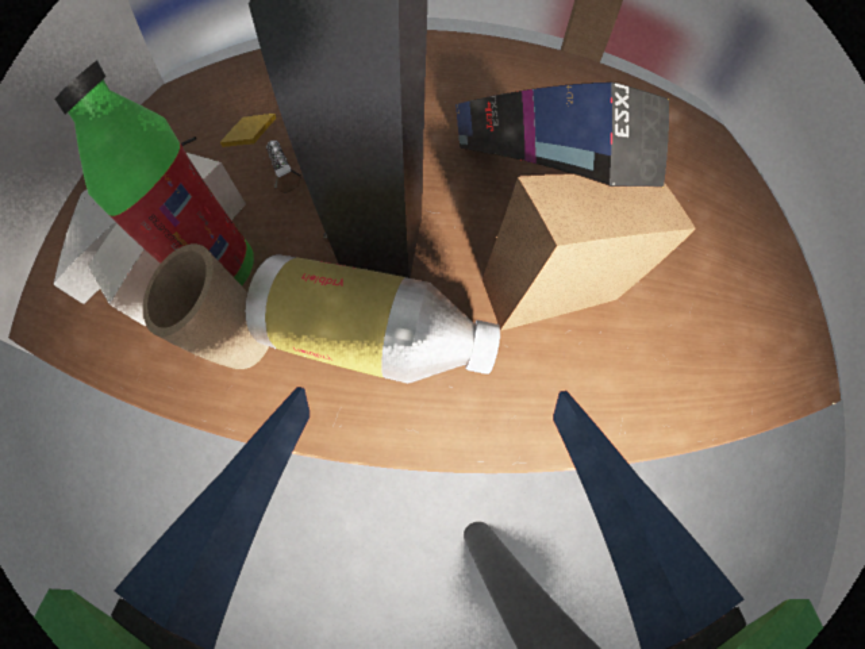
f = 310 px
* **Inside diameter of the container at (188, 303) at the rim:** 0.048 m
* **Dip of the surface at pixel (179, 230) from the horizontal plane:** 90 degrees
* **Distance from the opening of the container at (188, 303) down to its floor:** 0.081 m
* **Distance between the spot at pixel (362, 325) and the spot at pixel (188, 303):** 0.133 m
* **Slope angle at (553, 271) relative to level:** 90 degrees
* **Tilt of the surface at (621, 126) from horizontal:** 57 degrees
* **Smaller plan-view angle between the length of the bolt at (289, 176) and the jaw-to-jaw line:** 58 degrees
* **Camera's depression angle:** 69 degrees
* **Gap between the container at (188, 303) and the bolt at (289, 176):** 0.117 m
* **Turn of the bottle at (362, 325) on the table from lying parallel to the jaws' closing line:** 12 degrees
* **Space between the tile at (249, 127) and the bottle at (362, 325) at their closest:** 0.239 m
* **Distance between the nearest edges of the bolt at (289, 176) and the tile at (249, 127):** 0.051 m
